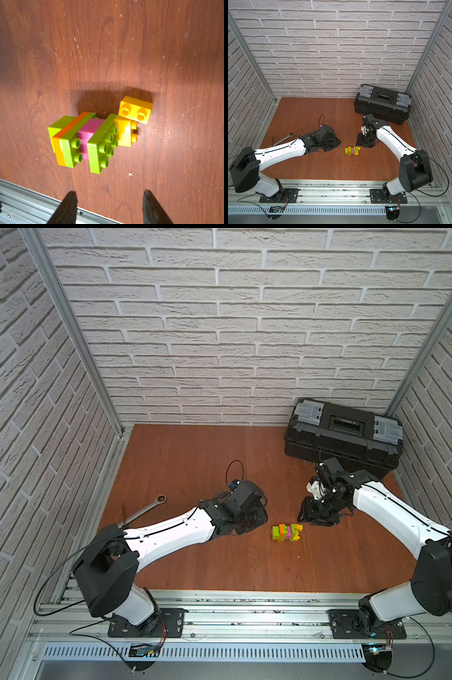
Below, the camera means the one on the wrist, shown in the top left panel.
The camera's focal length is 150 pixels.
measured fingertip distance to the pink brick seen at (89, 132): 7 centimetres.
